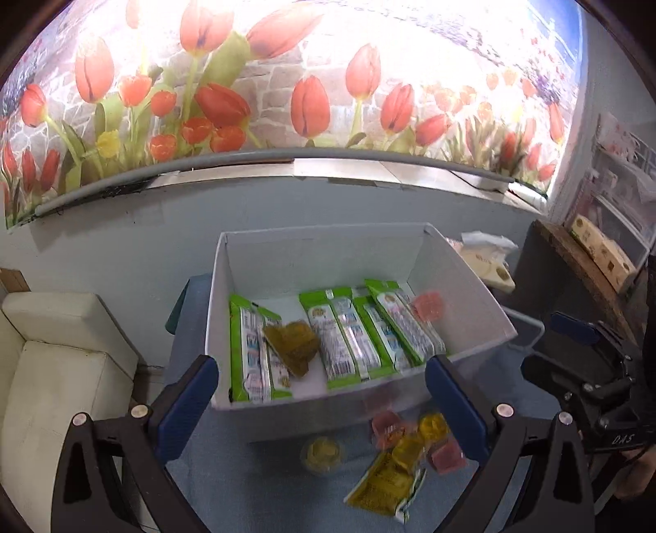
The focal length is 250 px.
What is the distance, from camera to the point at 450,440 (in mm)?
210

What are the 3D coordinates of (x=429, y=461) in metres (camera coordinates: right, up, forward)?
(0.118, -0.198, 0.211)

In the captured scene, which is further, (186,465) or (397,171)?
(397,171)

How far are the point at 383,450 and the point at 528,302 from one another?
1025mm

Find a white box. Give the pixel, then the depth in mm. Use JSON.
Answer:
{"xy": [468, 295], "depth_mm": 276}

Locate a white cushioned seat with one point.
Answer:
(53,349)

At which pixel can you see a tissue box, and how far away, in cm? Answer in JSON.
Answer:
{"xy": [487, 262], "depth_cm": 35.4}

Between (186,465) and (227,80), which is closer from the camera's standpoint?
(186,465)

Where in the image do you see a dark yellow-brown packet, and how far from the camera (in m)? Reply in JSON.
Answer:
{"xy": [293, 342], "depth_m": 0.272}

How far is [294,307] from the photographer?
0.354 metres

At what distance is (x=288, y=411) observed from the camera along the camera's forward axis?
160 millimetres

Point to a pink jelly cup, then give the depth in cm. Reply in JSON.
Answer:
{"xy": [429, 306], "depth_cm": 31.9}

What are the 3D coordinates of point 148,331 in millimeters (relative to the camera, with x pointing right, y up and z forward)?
(-525, -144, 613)

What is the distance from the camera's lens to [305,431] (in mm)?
222

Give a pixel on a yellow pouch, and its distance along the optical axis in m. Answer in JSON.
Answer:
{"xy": [385, 485], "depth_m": 0.178}

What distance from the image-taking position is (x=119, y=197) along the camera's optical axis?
346mm

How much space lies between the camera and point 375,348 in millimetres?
300

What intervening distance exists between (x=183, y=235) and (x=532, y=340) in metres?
0.660

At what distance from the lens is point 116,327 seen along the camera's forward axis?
57.6 centimetres

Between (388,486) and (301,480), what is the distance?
85 millimetres

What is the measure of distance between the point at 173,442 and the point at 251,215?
1.384ft

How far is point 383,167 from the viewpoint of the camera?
494 millimetres

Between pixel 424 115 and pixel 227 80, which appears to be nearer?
pixel 227 80
